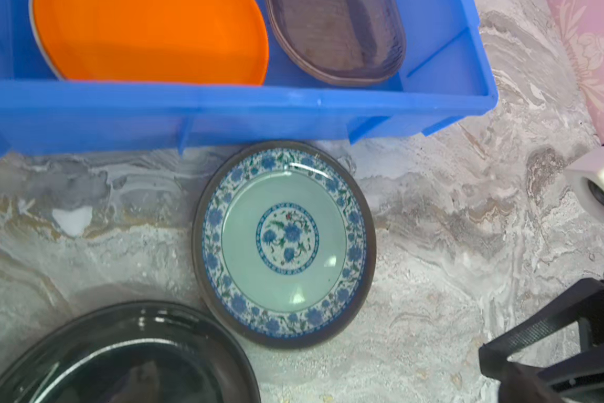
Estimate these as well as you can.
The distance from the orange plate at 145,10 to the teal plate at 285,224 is 7.2 inches.
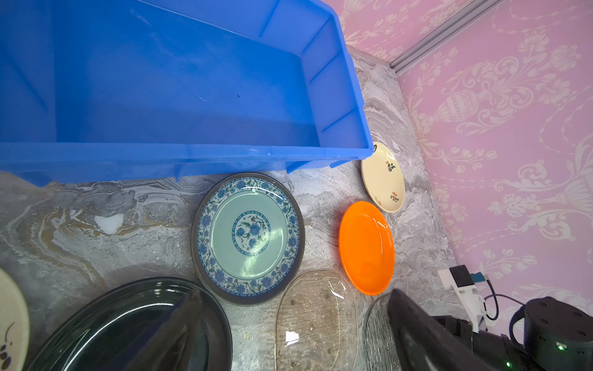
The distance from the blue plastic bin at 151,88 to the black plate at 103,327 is 8.9 inches.
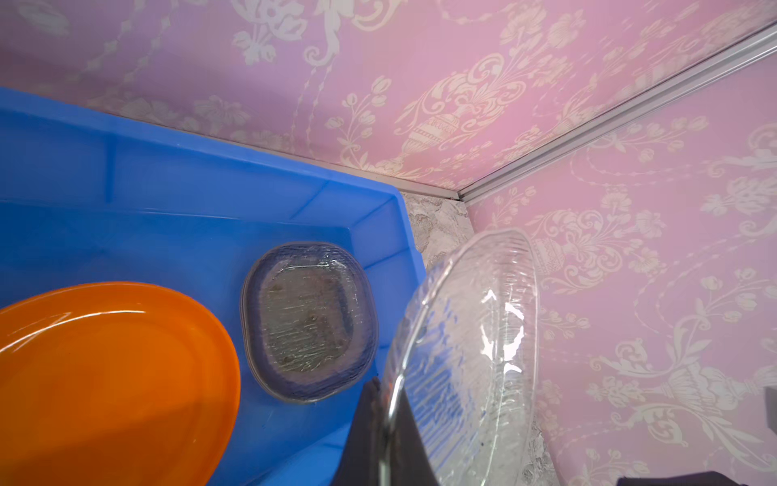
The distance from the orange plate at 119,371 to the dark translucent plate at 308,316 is 5.7 inches.
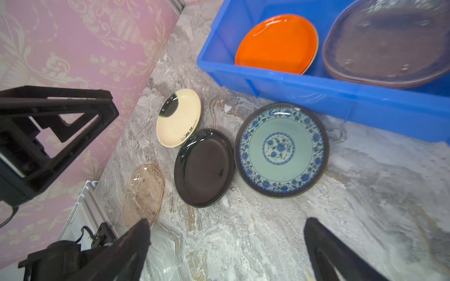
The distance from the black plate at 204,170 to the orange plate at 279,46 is 11.0 inches.
